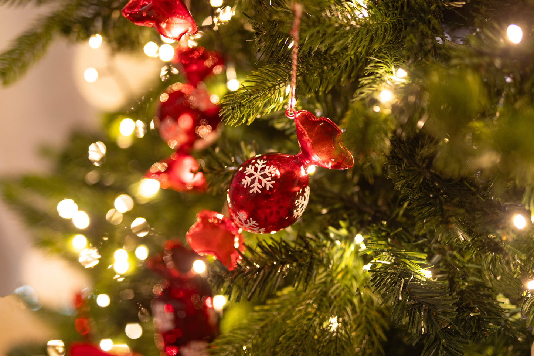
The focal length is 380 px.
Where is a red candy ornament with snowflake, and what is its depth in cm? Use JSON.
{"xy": [285, 177], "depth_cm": 22.8}
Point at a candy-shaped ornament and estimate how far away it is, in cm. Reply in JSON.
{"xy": [182, 304], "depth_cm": 31.9}
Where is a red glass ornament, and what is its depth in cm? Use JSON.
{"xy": [187, 117], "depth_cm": 32.9}
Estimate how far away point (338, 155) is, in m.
0.221
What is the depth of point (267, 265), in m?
0.257
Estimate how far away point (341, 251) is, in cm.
27.6
